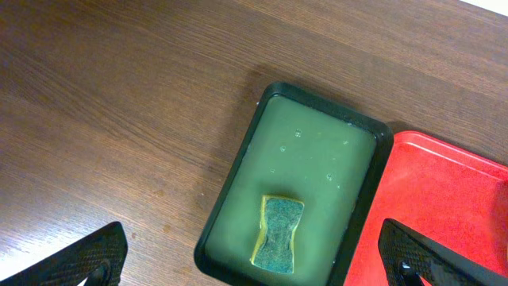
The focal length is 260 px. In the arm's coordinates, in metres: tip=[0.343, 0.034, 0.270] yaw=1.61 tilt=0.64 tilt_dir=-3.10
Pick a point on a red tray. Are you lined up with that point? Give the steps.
Red tray: at (441, 193)
Going straight down, the gripper lands at: (253, 203)
Gap right in the image ≈ 0.275 m
Gap up in the image ≈ 0.016 m
Image right, in the arm's axes = (cos(yaw), sin(yaw)) = (cos(1.61), sin(1.61)) = (-0.039, 0.999)
Image up, in the arm's axes = (-sin(yaw), cos(yaw)) = (-0.999, -0.039)
Move = gap right · image right + gap up · image up = 0.275 · (-0.039, 0.999) + 0.016 · (-0.999, -0.039) = (-0.027, 0.274) m
Target = tip + move = (0.343, 0.034) + (-0.027, 0.274) = (0.316, 0.308) m
Distance to move = √((-0.027)² + 0.274²) = 0.275 m
Lined up (within 0.02 m)? 0.275 ≥ 0.02, so no
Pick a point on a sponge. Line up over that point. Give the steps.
Sponge: at (272, 258)
Going straight down, the gripper lands at: (253, 203)
Gap right in the image ≈ 0.026 m
Gap up in the image ≈ -0.068 m
Image right, in the arm's axes = (cos(yaw), sin(yaw)) = (cos(1.61), sin(1.61)) = (-0.039, 0.999)
Image up, in the arm's axes = (-sin(yaw), cos(yaw)) = (-0.999, -0.039)
Move = gap right · image right + gap up · image up = 0.026 · (-0.039, 0.999) + (-0.068) · (-0.999, -0.039) = (0.067, 0.029) m
Target = tip + move = (0.343, 0.034) + (0.067, 0.029) = (0.410, 0.063) m
Distance to move = √(0.067² + 0.029²) = 0.073 m
Lined up to begin with (within 0.02 m)? 0.073 ≥ 0.02, so no
